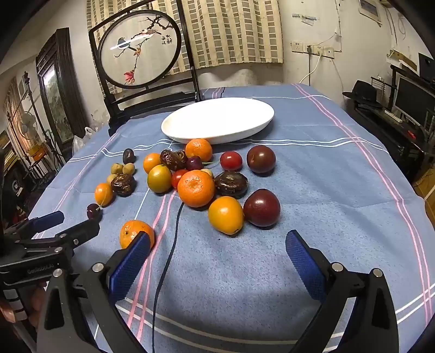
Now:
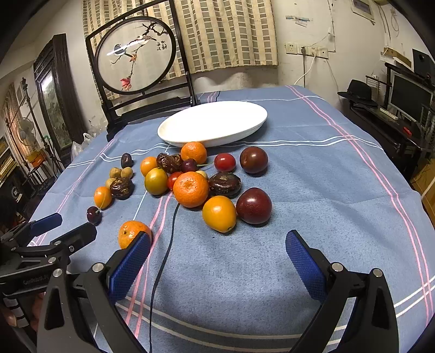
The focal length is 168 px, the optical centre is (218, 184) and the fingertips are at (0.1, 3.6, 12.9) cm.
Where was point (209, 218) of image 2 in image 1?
[215, 220]
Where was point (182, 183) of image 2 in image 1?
[187, 181]
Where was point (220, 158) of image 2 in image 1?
[227, 156]
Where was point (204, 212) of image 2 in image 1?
[210, 213]
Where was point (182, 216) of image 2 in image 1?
[187, 217]
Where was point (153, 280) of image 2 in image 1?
[156, 283]
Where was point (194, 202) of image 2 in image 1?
[199, 202]
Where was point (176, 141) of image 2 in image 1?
[181, 137]
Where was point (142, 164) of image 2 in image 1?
[145, 160]
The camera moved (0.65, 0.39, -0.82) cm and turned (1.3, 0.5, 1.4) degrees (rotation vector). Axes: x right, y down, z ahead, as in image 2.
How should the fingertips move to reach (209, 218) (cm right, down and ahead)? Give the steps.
In image 1: (215, 220)
Lens distortion: small
Without the rotation = (215, 220) rotated by (-1.3, -0.5, -1.4) degrees = (214, 224)
Shift in y = 224 - 218 = 6 px, too small to triangulate
Depth by eye ≈ 17.2 cm
Right of the camera = (x - centre x) * depth / focal length = (209 - 218) * 17.2 / 168 = -0.9 cm
Down from the camera = (y - centre y) * depth / focal length = (218 - 184) * 17.2 / 168 = 3.5 cm
From the fingertips = (right, down, depth) - fingertips = (-0.9, 3.5, 17.2) - (0.1, 3.6, 12.9) = (-1.0, -0.1, 4.3) cm
Between the fingers? no
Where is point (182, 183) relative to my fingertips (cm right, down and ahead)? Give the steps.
In image 1: (187, 181)
Lens distortion: small
Without the rotation = (187, 181) rotated by (-1.3, -0.5, -1.4) degrees = (185, 186)
Shift in x = 185 - 182 = 3 px, too small to triangulate
Depth by eye ≈ 20.1 cm
Right of the camera ≈ -4.5 cm
Down from the camera ≈ -0.2 cm
From the fingertips = (right, down, depth) - fingertips = (-4.5, -0.2, 20.1) - (0.1, 3.6, 12.9) = (-4.6, -3.8, 7.2) cm
Between the fingers? no
